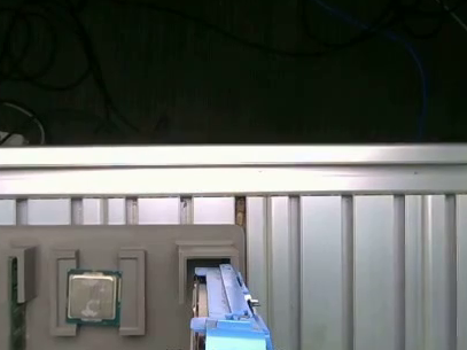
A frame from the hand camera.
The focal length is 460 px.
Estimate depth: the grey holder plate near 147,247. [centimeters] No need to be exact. Looks like 32 centimeters.
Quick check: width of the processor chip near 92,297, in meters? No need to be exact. 0.04 meters
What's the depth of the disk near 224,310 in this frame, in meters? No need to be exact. It's 0.17 meters away.
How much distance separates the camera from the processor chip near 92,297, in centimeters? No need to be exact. I'd estimate 31 centimeters.
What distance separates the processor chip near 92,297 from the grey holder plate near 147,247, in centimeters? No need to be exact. The distance is about 5 centimeters.
